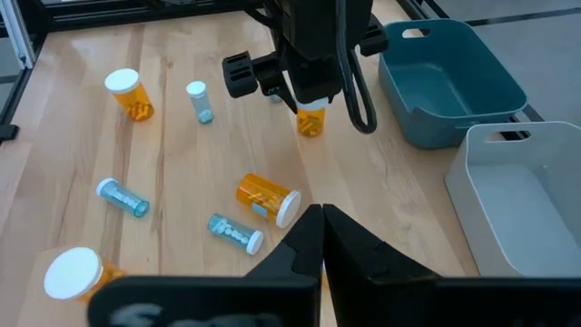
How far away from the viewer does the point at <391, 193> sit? 37.7 centimetres
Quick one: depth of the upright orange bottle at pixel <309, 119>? 40.1 centimetres
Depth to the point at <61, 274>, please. 25.8 centimetres
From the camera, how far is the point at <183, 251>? 33.6 centimetres
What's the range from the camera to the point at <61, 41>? 56.1 centimetres
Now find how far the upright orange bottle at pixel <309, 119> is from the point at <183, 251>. 22.7 centimetres
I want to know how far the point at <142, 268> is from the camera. 32.5 centimetres
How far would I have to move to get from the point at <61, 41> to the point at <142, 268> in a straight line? 50.7 centimetres
